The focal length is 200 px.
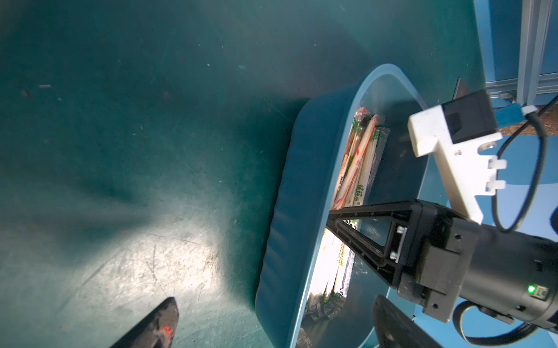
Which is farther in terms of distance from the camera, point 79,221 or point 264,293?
point 264,293

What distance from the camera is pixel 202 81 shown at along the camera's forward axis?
122 mm

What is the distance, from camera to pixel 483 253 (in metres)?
0.128

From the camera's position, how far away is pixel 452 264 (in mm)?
120

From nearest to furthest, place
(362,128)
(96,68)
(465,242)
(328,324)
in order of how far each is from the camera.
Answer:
(96,68) < (465,242) < (362,128) < (328,324)

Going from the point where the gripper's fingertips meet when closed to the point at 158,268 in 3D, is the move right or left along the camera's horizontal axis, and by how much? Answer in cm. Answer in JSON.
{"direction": "left", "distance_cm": 7.9}

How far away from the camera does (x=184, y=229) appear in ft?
0.445

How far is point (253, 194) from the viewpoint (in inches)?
6.42

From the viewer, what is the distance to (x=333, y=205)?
8.18 inches

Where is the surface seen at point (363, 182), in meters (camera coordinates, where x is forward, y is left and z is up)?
(0.228, -0.102, -0.002)

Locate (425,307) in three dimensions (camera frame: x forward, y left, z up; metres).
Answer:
(0.128, -0.098, -0.079)

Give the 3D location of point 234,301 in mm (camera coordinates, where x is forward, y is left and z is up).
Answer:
(177, 37, -103)

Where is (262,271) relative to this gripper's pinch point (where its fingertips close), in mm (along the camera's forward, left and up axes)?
(80, 13, -26)

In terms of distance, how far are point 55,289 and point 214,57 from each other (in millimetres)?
150

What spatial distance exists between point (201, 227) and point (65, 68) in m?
0.105

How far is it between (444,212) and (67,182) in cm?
23.1

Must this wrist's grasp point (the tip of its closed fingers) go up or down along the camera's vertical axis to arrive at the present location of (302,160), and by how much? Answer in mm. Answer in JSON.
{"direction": "up", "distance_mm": 64}

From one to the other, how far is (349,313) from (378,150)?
0.190 m

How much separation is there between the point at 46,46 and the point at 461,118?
0.224 m

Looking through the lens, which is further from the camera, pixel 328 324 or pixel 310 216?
pixel 328 324

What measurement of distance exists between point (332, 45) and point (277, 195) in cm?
13.8

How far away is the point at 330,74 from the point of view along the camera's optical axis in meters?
0.184

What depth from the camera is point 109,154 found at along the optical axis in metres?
0.103

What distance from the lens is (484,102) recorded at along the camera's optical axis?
12.2cm

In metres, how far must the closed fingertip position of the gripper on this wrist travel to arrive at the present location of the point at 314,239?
0.040

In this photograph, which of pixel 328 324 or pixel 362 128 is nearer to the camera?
pixel 362 128

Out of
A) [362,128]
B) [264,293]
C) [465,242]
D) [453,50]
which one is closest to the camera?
[465,242]
